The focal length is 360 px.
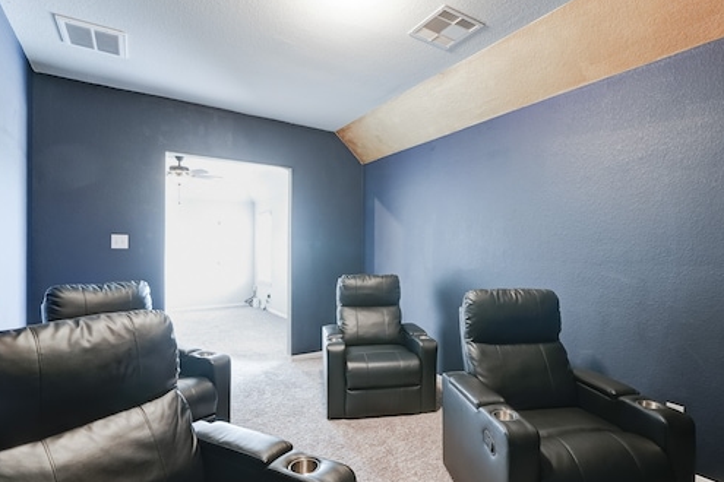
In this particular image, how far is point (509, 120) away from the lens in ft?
9.67

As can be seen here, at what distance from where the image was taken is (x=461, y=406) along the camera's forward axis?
1.84m

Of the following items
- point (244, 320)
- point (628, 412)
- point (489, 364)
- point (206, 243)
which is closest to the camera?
point (628, 412)

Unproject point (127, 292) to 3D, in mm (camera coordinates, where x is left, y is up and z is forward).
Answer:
(1616, -364, 2585)

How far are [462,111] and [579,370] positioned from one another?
226 cm

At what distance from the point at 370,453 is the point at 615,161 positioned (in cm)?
246

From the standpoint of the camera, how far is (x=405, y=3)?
2.07 metres

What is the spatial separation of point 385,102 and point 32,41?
8.90 ft

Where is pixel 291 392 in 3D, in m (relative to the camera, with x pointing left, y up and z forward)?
(0.63, -1.38, 3.31)

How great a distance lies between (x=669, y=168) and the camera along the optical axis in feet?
6.62

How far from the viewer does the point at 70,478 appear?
107cm

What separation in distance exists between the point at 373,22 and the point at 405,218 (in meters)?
2.19

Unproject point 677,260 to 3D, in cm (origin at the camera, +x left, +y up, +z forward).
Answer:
(-180, -11, 197)

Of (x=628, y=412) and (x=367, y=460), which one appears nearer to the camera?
(x=628, y=412)

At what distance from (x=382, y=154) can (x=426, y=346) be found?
8.13ft

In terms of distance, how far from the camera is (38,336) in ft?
3.76

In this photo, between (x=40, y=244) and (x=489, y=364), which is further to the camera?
(x=40, y=244)

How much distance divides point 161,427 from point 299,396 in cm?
204

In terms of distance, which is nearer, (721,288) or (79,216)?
(721,288)

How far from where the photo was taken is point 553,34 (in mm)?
2229

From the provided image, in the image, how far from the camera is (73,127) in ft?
10.7

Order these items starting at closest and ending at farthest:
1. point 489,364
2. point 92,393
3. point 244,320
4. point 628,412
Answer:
point 92,393, point 628,412, point 489,364, point 244,320

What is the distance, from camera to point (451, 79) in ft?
9.73
